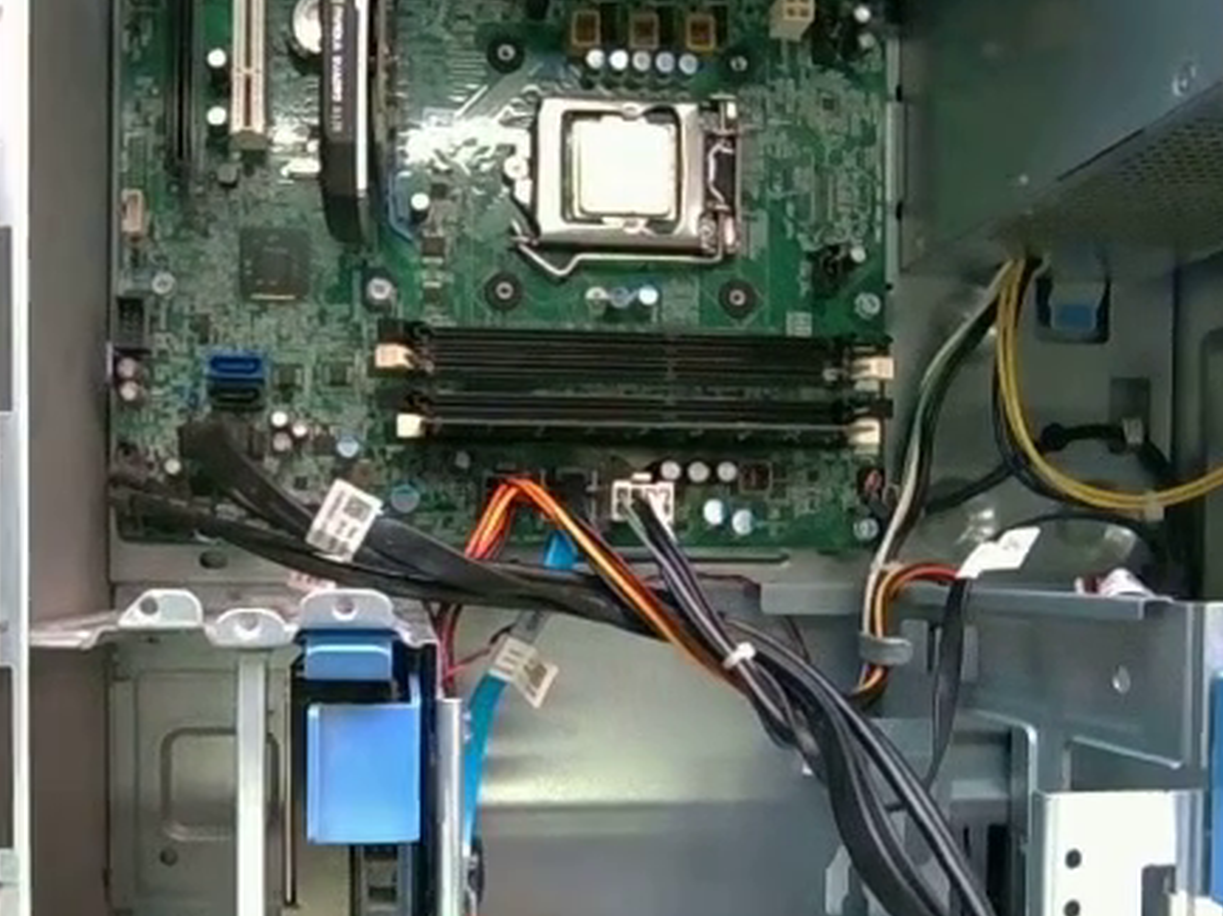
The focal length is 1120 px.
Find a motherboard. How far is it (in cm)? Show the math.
Pixel: (503, 187)
Edge pixels: (119, 228), (883, 228)
Apparent span = 883 - 119 = 764 px
Physical span ≈ 24.3 cm
Distance = focal length * physical span / apparent span = 1120 * 24.3 / 764 = 35.6 cm
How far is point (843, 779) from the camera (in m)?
0.28
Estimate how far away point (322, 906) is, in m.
0.21
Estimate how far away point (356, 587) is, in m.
0.29
